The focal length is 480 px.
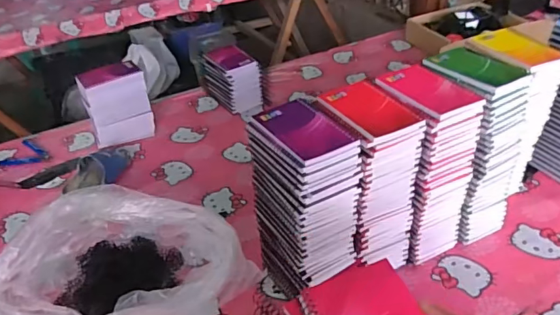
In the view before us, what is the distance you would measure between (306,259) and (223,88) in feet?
2.316

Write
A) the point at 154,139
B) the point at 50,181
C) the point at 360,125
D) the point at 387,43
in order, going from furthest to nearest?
the point at 387,43 → the point at 154,139 → the point at 50,181 → the point at 360,125

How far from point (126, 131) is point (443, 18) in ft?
3.424

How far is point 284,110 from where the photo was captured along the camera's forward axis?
0.656m

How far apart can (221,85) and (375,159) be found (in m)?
0.715

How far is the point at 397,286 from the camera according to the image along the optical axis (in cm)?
38.6

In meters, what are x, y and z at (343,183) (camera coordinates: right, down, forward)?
(0.080, 0.033, 0.605)

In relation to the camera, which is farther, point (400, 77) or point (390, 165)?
point (400, 77)

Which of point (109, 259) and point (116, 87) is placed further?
point (116, 87)

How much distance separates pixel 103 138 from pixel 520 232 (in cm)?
92.4

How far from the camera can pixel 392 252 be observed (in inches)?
29.34

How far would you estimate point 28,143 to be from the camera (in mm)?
1201

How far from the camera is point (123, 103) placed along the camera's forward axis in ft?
3.764

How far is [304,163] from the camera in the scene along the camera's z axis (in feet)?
1.811

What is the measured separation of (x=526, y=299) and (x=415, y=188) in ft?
0.800

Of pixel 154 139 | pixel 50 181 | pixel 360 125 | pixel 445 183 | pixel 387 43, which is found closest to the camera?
pixel 360 125

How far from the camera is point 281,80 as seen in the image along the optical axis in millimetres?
1381

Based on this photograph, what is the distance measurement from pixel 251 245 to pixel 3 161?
0.697 m

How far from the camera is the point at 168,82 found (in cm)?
273.6

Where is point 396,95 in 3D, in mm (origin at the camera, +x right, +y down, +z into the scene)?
(162, -87, 663)

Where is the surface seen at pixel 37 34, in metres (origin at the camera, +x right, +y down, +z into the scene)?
(-1.065, -0.541, 2.091)

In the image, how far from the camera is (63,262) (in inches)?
31.88

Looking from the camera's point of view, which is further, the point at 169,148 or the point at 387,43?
the point at 387,43
